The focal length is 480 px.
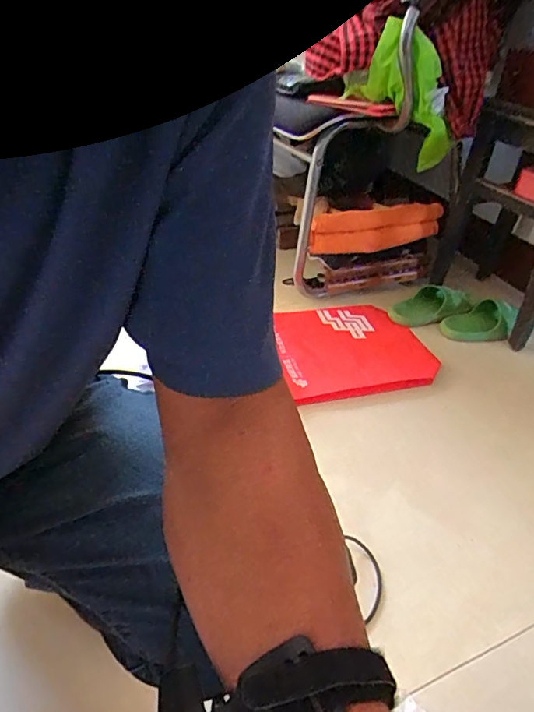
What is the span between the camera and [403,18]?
2.595 ft

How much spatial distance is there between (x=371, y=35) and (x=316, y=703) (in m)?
0.961

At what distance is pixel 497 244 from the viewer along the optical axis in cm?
125.8

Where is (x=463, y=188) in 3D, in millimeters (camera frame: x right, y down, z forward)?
(446, -379, 1082)

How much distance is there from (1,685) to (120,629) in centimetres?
37.0

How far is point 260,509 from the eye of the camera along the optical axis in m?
0.232

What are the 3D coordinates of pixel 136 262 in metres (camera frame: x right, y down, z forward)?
(-0.066, -0.047, 0.241)

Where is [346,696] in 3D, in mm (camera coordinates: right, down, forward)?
(31, 130, 182)

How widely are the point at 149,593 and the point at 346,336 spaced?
84.7 centimetres

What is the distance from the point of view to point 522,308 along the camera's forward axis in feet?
3.450

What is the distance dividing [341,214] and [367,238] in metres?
0.089

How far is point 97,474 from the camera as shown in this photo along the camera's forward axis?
0.344 metres

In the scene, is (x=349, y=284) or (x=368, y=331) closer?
(x=368, y=331)

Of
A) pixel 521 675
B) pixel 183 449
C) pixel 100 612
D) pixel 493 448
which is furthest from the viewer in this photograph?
pixel 493 448

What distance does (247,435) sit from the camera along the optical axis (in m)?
0.261

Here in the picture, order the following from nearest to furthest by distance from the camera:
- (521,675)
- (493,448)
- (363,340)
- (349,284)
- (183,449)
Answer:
(183,449) → (521,675) → (493,448) → (363,340) → (349,284)

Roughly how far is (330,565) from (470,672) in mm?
485

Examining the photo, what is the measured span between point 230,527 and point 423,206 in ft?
3.591

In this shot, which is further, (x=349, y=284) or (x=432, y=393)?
(x=349, y=284)

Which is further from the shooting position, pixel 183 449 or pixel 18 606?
pixel 18 606

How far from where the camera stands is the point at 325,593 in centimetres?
21.8

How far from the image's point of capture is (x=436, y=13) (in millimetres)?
830

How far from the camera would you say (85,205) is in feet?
0.712
